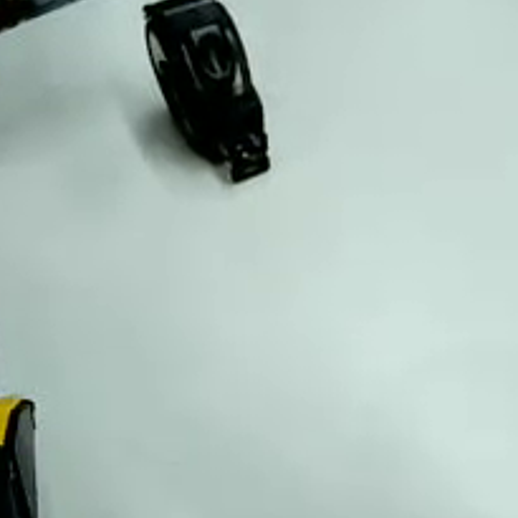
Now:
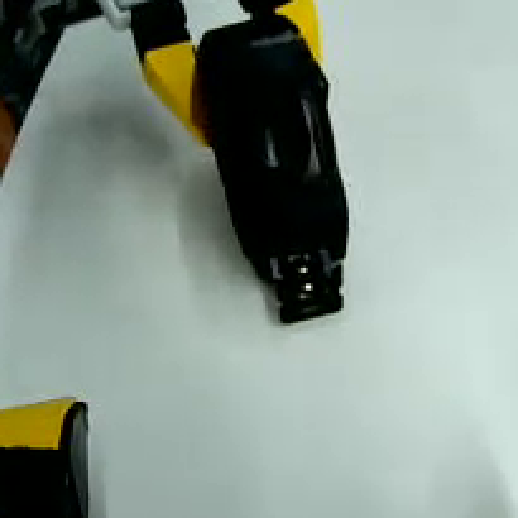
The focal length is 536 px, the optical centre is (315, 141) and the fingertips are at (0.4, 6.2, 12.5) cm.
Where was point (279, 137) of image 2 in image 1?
[221, 59]
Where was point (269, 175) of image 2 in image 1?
[212, 87]
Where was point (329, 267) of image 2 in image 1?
[263, 144]
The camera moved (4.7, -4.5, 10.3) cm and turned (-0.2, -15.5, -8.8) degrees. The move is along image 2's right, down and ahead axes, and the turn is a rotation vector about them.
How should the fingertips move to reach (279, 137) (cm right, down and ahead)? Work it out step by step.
Match in image 1: (221, 59)
Lens distortion: small
Without the rotation = (221, 59) rotated by (0.2, 15.5, 8.8) degrees = (380, 55)
Parallax in x = 380 - 279 = 101 px
Pixels from centre = 380 - 315 = 65 px
Depth = (focal length * move right - pixels from centre * move ahead) / parallax = (536 * 4.7 - 65 * 10.3) / 101 = (2519.2 - 669.5) / 101 = 1849.7 / 101 = 18.3 cm
Right of the camera = (x - centre x) * depth / focal length = (279 - 315) * 18.3 / 536 = -1.2 cm
Down from the camera = (y - centre y) * depth / focal length = (137 - 141) * 18.3 / 536 = -0.1 cm
From the fingertips = (right, down, depth) - fingertips = (-1.2, -0.1, 18.3) - (0.4, 6.2, 12.5) = (-1.6, -6.3, 5.8) cm
If I closed now, would that point be between the fingertips? no
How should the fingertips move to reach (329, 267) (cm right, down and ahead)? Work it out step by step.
Match in image 1: (263, 144)
Lens distortion: small
Without the rotation = (263, 144) rotated by (0.2, 15.5, 8.8) degrees = (409, 145)
Parallax in y = 145 - 267 = -122 px
Pixels from centre = 145 - 141 = 4 px
Depth = (focal length * move down - pixels from centre * move ahead) / parallax = (536 * (-4.5) - 4 * 10.3) / (-122) = (-2412 - 41.2) / (-122) = -2453.2 / (-122) = 20.1 cm
Right of the camera = (x - centre x) * depth / focal length = (329 - 315) * 20.1 / 536 = 0.5 cm
Down from the camera = (y - centre y) * depth / focal length = (267 - 141) * 20.1 / 536 = 4.7 cm
From the fingertips = (right, down, depth) - fingertips = (0.5, 4.7, 20.1) - (0.4, 6.2, 12.5) = (0.1, -1.5, 7.6) cm
If I closed now, would that point be between the fingertips? no
